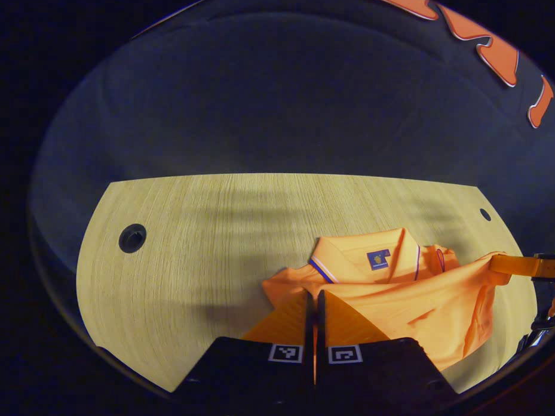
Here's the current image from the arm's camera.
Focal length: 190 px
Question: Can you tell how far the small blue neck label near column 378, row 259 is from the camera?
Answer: ~22.4 centimetres

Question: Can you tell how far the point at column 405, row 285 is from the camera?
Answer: ~16.1 centimetres

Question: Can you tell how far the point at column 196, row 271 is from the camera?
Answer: ~20.7 centimetres

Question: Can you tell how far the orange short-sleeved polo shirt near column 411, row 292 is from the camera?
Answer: ~15.5 centimetres

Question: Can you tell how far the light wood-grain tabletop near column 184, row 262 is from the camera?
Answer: ~21.4 centimetres

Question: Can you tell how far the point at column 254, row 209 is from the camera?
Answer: ~28.5 centimetres

